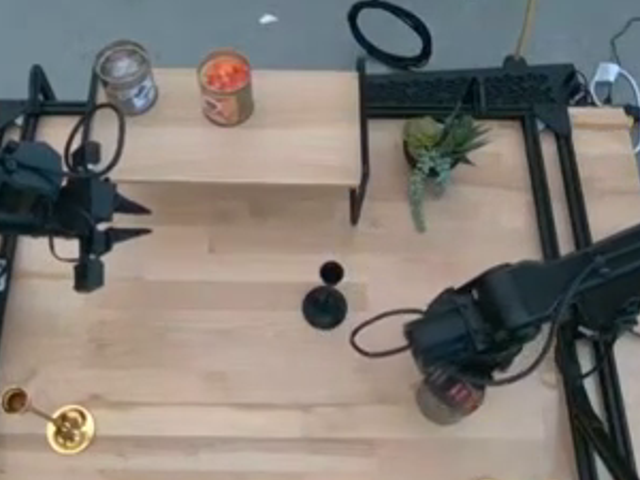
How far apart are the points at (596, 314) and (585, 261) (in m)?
0.266
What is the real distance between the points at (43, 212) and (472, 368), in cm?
55.3
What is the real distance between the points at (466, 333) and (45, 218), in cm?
49.1
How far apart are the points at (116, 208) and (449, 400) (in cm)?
47.9
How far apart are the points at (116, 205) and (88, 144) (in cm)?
8.6
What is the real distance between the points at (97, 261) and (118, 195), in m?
0.096
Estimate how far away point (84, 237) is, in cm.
82.2
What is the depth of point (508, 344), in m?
0.710
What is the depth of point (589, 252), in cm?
68.3
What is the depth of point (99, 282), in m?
0.794
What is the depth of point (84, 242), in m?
0.821
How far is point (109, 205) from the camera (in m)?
0.774
